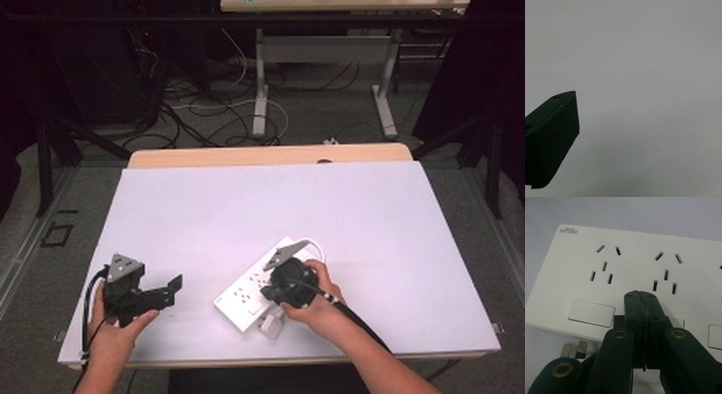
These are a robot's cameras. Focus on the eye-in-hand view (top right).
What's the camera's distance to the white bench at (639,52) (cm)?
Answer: 23.3 centimetres
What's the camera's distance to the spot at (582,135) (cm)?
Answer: 16.4 centimetres
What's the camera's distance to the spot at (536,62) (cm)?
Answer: 21.6 centimetres
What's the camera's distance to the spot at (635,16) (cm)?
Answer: 28.3 centimetres
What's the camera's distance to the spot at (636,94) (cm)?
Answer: 19.3 centimetres
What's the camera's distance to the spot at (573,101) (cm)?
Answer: 9.2 centimetres
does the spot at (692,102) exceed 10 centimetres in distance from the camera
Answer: yes
